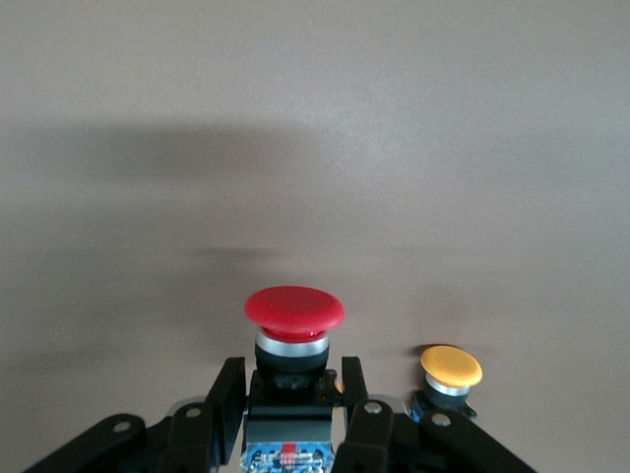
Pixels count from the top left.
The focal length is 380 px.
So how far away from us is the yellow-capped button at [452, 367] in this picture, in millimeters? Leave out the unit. 243
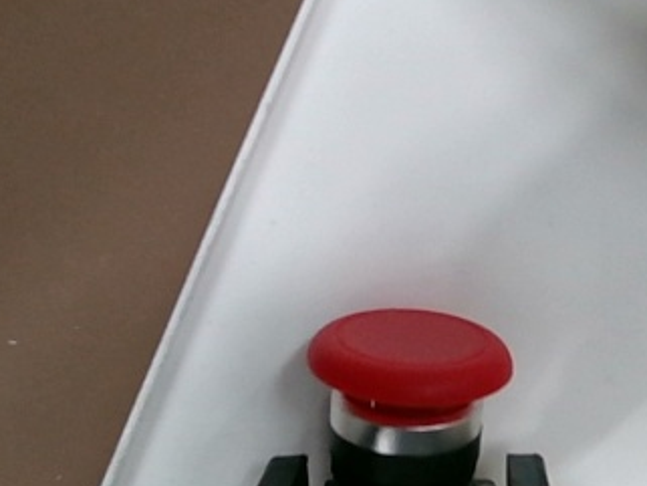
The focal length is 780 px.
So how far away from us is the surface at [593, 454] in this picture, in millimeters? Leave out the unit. 168
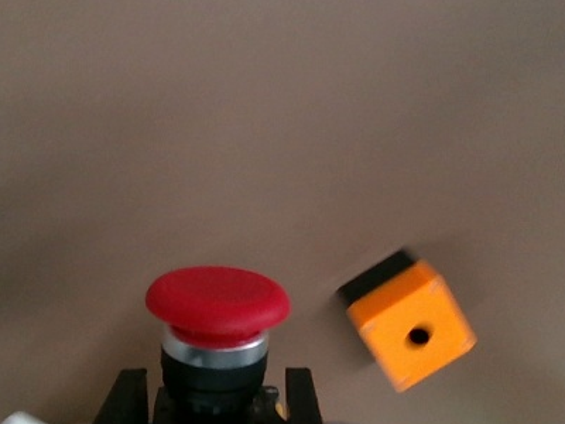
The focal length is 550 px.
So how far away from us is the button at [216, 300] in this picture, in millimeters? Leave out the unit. 138
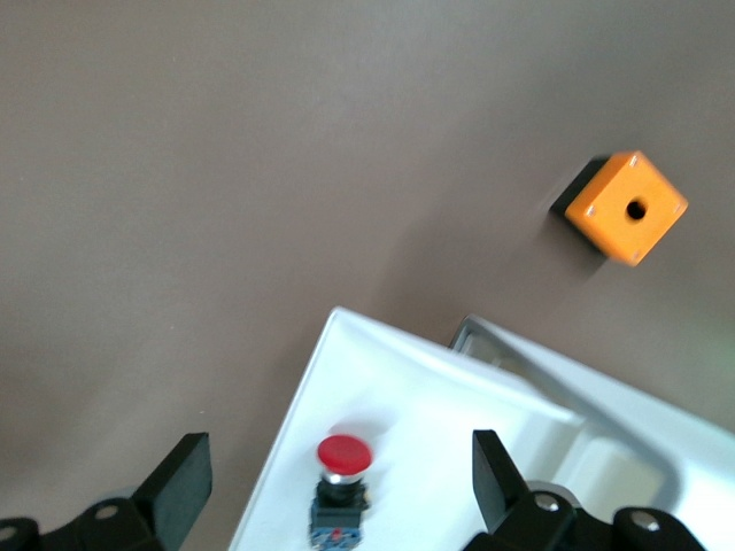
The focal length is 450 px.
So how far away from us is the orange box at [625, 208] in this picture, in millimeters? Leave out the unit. 403
